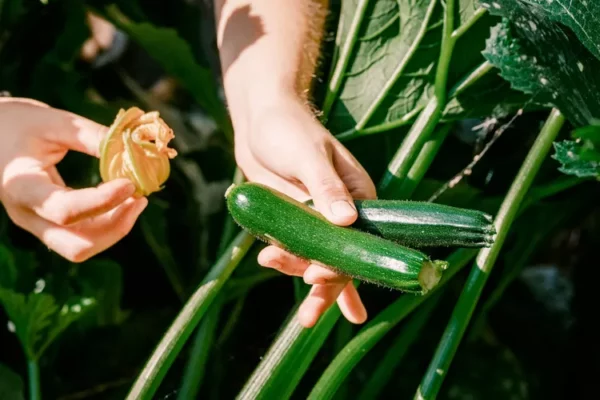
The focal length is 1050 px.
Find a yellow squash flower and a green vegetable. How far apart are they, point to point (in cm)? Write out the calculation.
Yellow squash flower: at (137, 150), depth ≈ 83.2 cm
Green vegetable: at (330, 241), depth ≈ 77.2 cm
Difference across the image ≈ 16.6 cm
Depth difference = 83.2 - 77.2 = 6.0 cm
Total distance = √(difference across the image² + depth difference²) = √(16.6² + 6.0²) = 17.7 cm
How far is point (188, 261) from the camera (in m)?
1.153
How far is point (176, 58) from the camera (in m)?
1.059
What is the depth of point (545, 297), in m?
1.214
